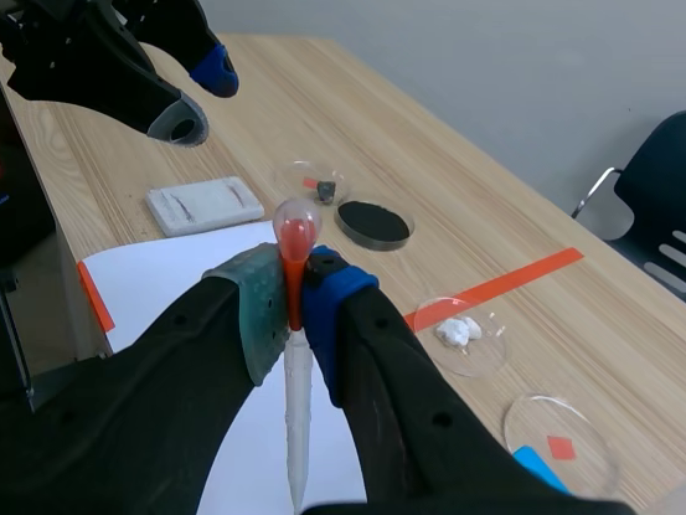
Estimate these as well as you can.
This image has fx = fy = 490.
> Could you tell me how far apart the orange-red bulb near (297, 227) and point (371, 62) really are? In centimeters, please. Round it. Leave out the unit.
125
> How far apart are point (336, 489) and point (391, 55) in real space, point to point? In centimeters, please. Round it. Leave out the unit.
114
> How much is the distance from point (366, 1) to point (452, 194)? In centimeters, please. Round it. Leave out the unit.
77
> Give the depth of the orange-red bulb near (297, 227) relative to the camera. In centimeters, please. Round it. Leave out the unit.
11
> please estimate depth for point (366, 1)
In centimeters, please. Round it. Leave out the unit.
118
> Which has more distance from the camera: point (452, 194) or point (336, 489)?
point (452, 194)
> How far away from the viewer does point (413, 281) sit? In centimeters, please. Round it. Leave out the unit.
49
> i need the depth for point (371, 62)
In centimeters, please. Round it. Leave out the unit.
126
